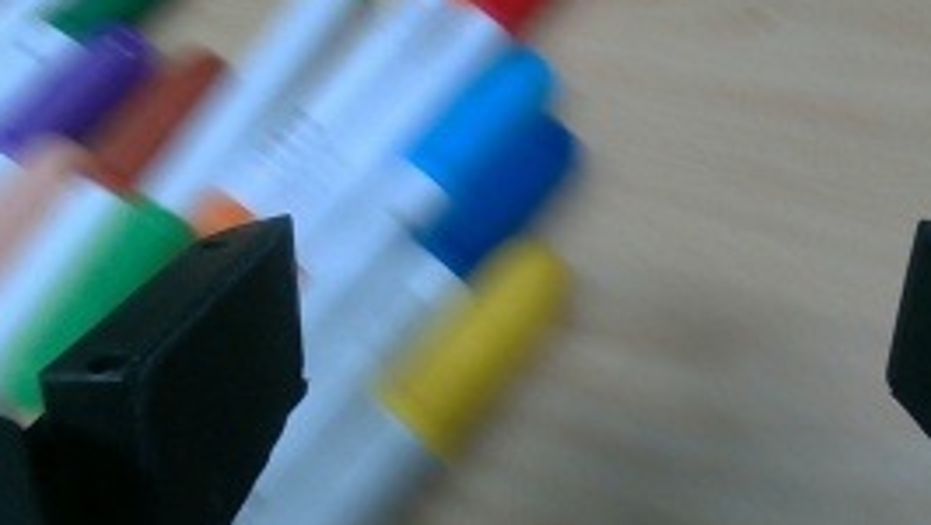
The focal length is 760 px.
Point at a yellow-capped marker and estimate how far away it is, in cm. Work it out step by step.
Position in the image: (481, 341)
Edges: (338, 431), (411, 496)
Apparent size = √((411 - 338)² + (496 - 431)²) = 98 px
Real size ≈ 1.8 cm
Depth = focal length × real size / apparent size = 760 × 1.8 / 98 = 14.0 cm
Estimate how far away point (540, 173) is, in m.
0.173
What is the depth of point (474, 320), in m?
0.149
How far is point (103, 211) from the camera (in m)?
0.167
